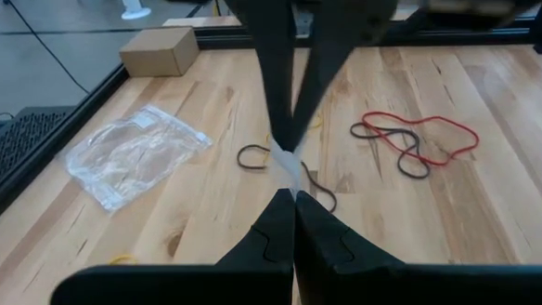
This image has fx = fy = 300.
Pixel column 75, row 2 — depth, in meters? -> It's about 3.807m away.
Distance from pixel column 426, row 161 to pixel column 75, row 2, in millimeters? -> approx 4807mm
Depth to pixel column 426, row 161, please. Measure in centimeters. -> 34.8cm, roughly.
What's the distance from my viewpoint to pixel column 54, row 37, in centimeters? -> The camera is 301.8cm from pixel column 54, row 37.
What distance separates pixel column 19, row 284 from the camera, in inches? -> Roughly 10.9in.
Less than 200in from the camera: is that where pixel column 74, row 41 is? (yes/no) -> yes
